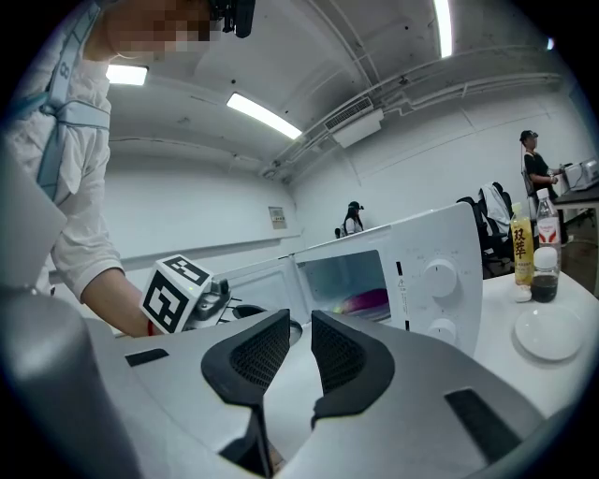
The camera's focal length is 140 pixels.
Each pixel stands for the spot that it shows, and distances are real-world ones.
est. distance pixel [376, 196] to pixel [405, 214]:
59 cm
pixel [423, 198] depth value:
183 cm
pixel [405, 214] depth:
204 cm
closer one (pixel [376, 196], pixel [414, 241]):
pixel [414, 241]
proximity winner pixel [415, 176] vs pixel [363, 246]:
pixel [363, 246]
